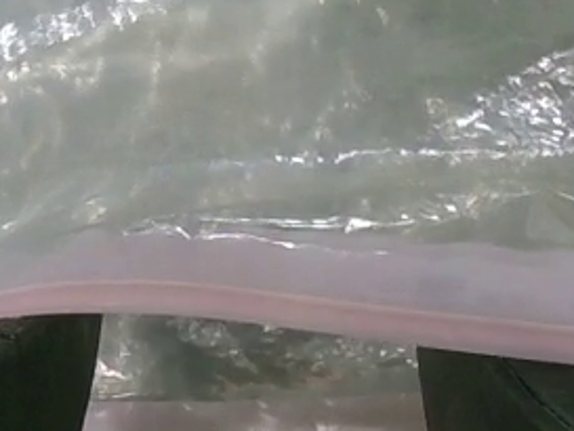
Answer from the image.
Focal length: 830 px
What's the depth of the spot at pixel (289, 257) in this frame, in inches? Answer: Approximately 6.5 inches.
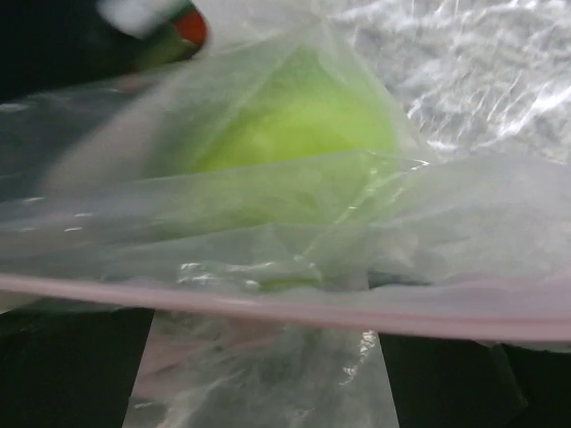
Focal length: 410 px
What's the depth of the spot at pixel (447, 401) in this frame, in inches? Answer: Approximately 3.2 inches.
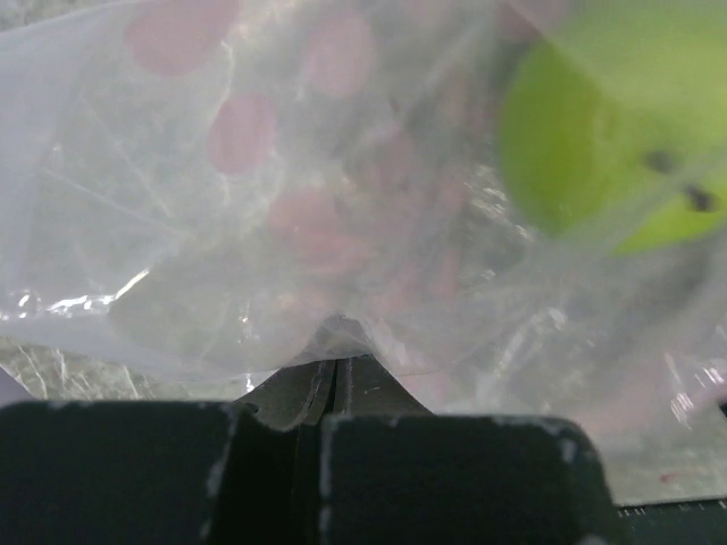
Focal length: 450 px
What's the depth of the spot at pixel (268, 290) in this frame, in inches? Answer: Approximately 9.7 inches.
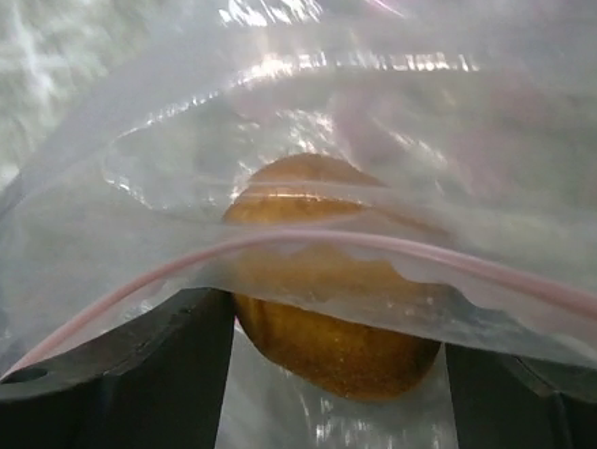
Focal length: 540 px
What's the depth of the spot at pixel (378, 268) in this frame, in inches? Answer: Approximately 4.9 inches.
